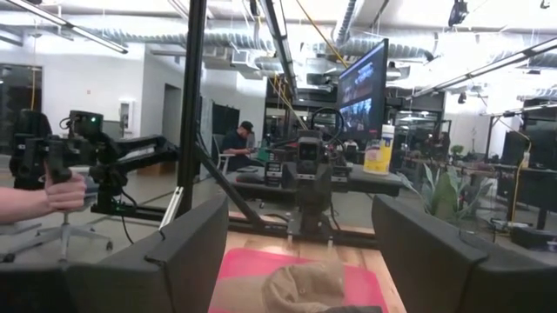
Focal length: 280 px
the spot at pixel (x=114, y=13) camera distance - 450 cm
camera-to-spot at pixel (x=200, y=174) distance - 81 cm
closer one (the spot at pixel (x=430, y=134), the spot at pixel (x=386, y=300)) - the spot at pixel (x=386, y=300)
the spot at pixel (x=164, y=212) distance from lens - 82 cm
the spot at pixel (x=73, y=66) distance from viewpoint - 518 cm
